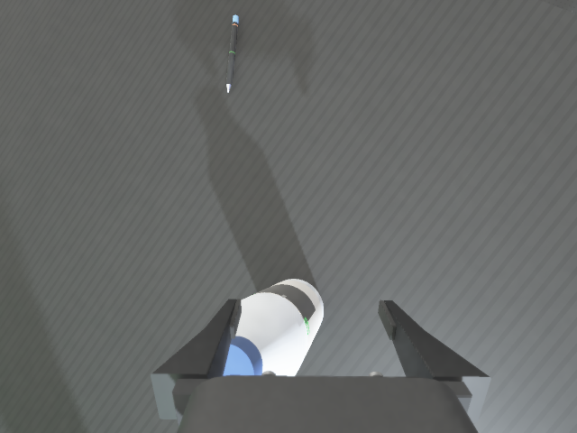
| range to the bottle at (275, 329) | 17 cm |
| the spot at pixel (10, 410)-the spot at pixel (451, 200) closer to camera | the spot at pixel (451, 200) |
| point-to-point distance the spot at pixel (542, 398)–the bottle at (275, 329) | 24 cm |
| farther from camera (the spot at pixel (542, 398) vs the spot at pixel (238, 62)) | the spot at pixel (238, 62) |
